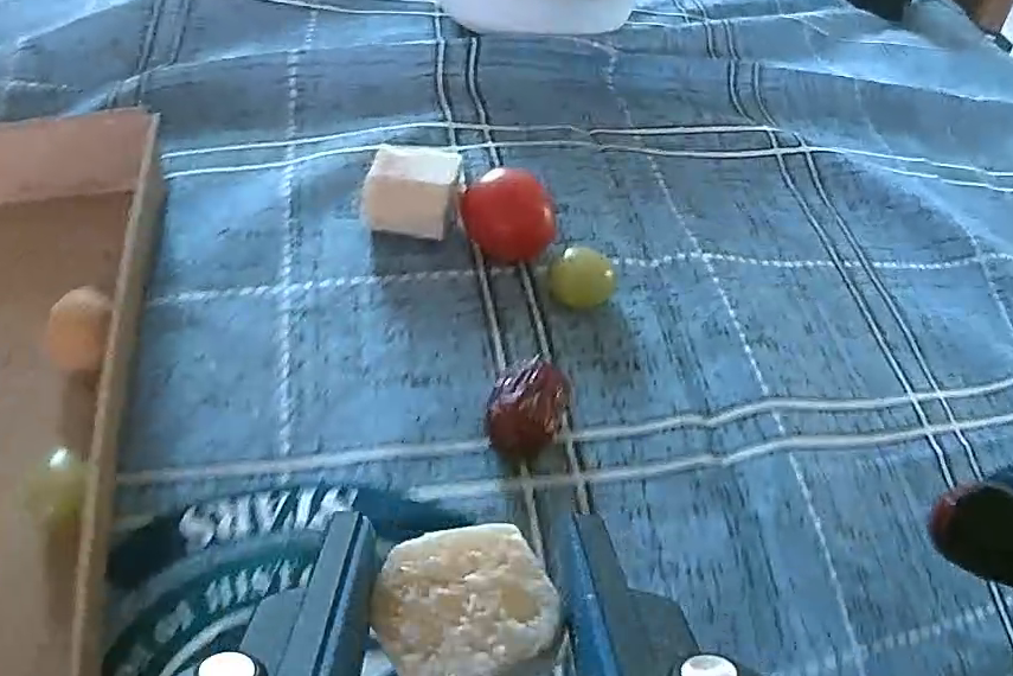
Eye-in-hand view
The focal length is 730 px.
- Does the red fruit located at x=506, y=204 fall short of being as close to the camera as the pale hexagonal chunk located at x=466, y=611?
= yes
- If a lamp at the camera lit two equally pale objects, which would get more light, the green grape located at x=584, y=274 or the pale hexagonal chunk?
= the pale hexagonal chunk
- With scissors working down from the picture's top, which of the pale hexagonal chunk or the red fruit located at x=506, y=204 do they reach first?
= the red fruit
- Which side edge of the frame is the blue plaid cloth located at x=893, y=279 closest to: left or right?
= right
